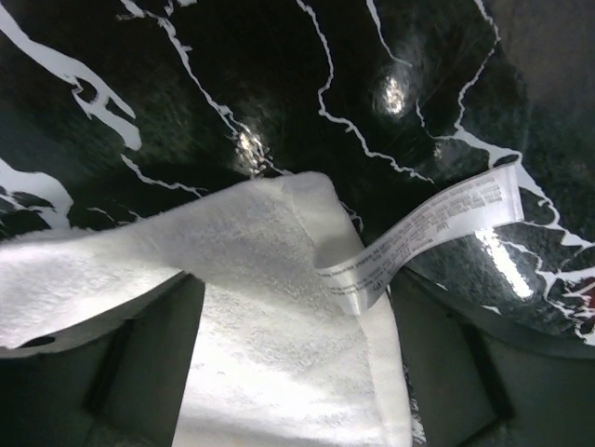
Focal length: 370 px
Prompt: From the tips of the fingers, how far is it to the white terry-cloth towel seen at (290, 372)?
Response: 7 centimeters.

